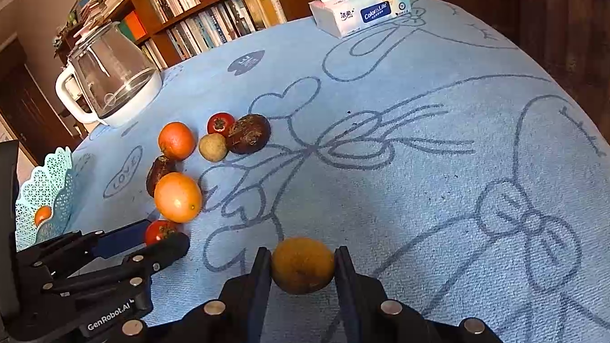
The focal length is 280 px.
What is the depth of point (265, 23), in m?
0.989
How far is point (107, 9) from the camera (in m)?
1.093
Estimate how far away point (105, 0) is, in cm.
104.0
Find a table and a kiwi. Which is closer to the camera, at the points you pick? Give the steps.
Table: pixel (440, 157), depth: about 16.6 cm
Kiwi: pixel (302, 264), depth: about 10.9 cm
Comparison: 10.9 < 16.6
Closer to the camera: kiwi
